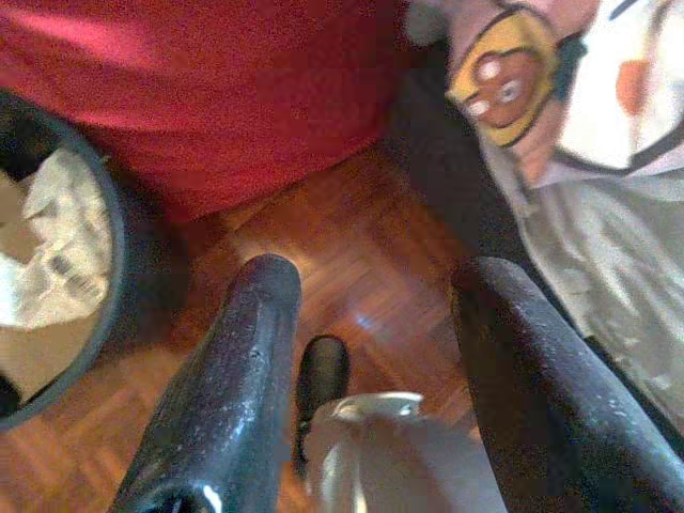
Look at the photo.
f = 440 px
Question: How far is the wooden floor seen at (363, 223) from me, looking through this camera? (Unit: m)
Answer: about 0.655 metres

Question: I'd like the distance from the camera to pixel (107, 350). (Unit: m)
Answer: about 0.372 metres

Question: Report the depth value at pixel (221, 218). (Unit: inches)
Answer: about 25.5 inches

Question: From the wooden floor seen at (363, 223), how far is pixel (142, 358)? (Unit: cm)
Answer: about 38.0 centimetres

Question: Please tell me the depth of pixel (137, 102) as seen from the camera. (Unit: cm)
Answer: about 35.7 centimetres

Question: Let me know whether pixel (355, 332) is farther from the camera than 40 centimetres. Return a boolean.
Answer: true

